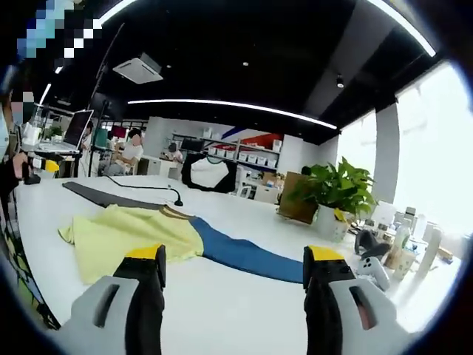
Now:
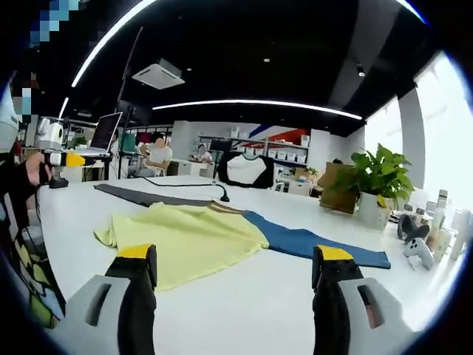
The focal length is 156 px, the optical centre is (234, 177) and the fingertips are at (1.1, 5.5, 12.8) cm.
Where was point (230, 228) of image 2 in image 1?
[171, 234]
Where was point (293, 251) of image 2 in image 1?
[225, 260]
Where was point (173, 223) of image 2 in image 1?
[123, 226]
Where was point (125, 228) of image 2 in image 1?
[83, 228]
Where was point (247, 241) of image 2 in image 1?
[184, 247]
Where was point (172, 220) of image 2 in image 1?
[123, 223]
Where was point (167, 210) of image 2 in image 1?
[120, 212]
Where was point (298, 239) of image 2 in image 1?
[237, 250]
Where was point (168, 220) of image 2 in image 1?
[119, 222]
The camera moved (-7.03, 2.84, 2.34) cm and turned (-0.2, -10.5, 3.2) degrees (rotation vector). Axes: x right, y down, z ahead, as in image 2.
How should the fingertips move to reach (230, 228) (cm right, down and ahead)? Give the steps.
Match in image 1: (171, 234)
Lens distortion: too large to triangulate
Estimated depth ≈ 34.2 cm
Right of the camera ≈ -1.0 cm
Down from the camera ≈ 11.8 cm
Offset = (right, down, depth) - fingertips = (-1.0, 11.8, 34.2) - (1.1, 5.5, 12.8) = (-2.1, 6.3, 21.4) cm
Between the fingers? no
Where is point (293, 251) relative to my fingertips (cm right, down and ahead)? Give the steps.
Match in image 1: (225, 260)
Lens distortion: too large to triangulate
Estimated depth ≈ 27.2 cm
Right of the camera ≈ 11.6 cm
Down from the camera ≈ 14.8 cm
Offset = (right, down, depth) - fingertips = (11.6, 14.8, 27.2) - (1.1, 5.5, 12.8) = (10.5, 9.3, 14.4) cm
Between the fingers? no
